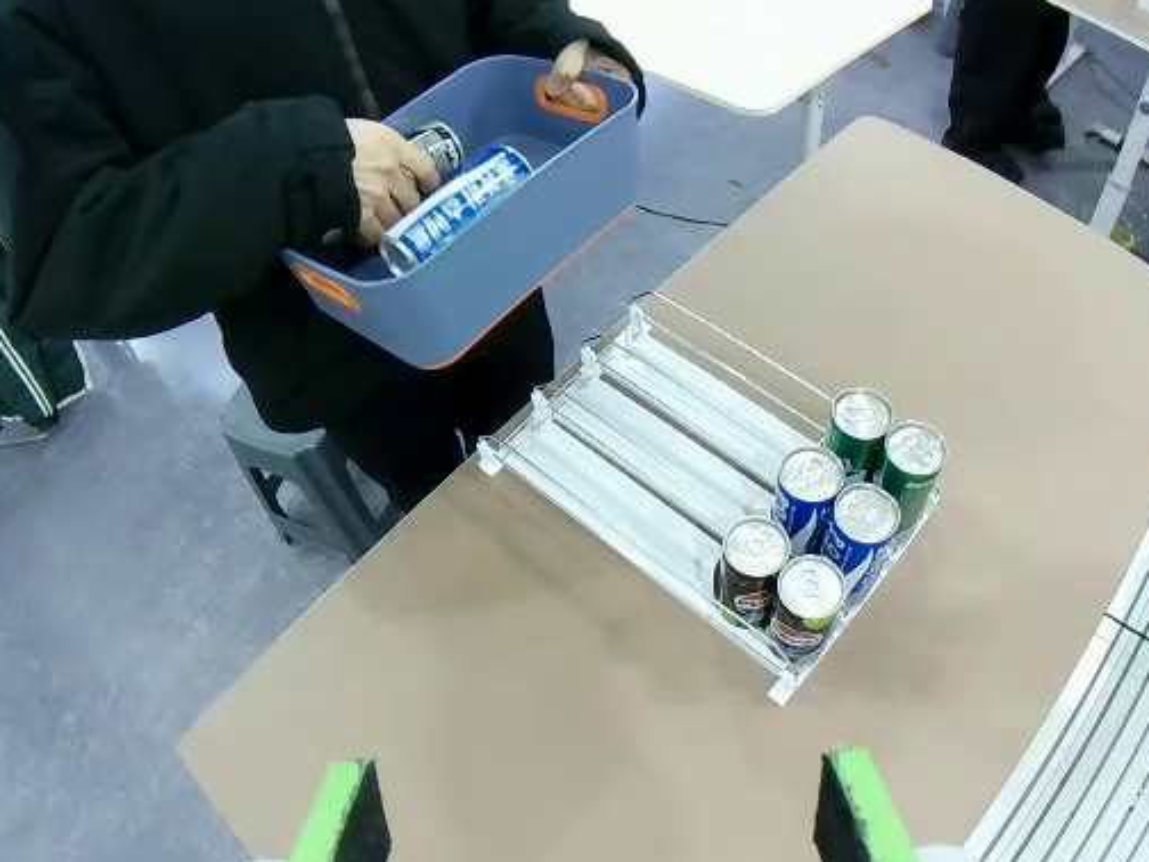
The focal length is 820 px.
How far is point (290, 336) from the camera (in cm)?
74.6
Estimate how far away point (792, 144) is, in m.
2.338
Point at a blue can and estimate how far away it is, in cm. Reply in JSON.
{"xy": [454, 210], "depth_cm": 57.8}
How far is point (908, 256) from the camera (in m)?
0.908
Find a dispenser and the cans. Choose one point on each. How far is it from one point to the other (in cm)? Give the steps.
Dispenser: pixel (657, 427), depth ≈ 81.6 cm
Cans: pixel (842, 525), depth ≈ 59.7 cm
Offset in the image plane ≈ 15.6 cm
Depth offset = 81.6 − 59.7 = 21.9 cm
Total distance = √(offset in the image plane² + depth offset²) = √(15.6² + 21.9²) = 26.9 cm
